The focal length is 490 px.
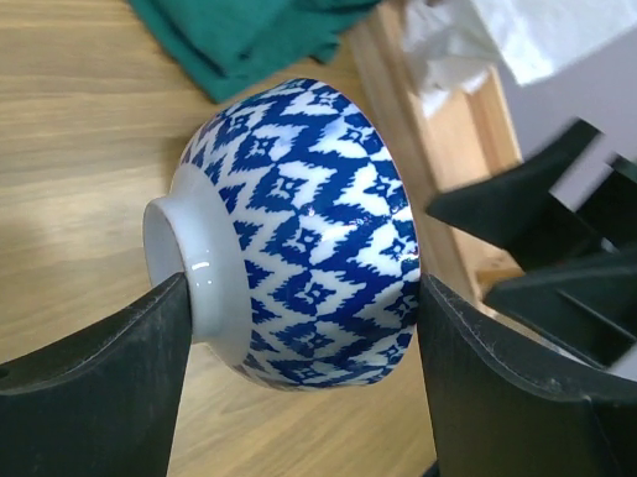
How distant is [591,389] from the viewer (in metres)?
0.063

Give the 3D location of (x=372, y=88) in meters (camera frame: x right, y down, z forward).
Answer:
(0.061, -0.168, 0.536)

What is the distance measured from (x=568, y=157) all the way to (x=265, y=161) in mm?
249

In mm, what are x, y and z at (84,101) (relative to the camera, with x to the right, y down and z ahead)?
(-159, -93, 328)

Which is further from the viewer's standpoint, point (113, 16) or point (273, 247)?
point (113, 16)

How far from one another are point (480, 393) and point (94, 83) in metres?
0.339

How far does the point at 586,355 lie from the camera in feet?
0.811

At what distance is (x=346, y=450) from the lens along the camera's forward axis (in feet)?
1.520

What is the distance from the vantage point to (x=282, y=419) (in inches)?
16.34

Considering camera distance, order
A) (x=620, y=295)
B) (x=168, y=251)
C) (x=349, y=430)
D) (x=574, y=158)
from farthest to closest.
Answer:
(x=349, y=430), (x=574, y=158), (x=620, y=295), (x=168, y=251)

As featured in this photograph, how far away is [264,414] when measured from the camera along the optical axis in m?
0.402

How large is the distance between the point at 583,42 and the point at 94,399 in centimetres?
34.6

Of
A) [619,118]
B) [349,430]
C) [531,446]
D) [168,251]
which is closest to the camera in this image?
[531,446]

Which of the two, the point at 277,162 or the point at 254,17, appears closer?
the point at 277,162

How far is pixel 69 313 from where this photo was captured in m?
0.309

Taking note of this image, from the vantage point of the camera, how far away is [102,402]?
3.30 inches

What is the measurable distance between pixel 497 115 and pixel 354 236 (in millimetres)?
626

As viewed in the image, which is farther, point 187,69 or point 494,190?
point 187,69

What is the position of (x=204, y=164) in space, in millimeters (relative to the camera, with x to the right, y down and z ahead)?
(-34, -22, 143)

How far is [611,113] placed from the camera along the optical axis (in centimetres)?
67.3

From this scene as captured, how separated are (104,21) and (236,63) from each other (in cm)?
10.5

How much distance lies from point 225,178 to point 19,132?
9.19 inches

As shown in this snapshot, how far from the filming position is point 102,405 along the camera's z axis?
84 mm
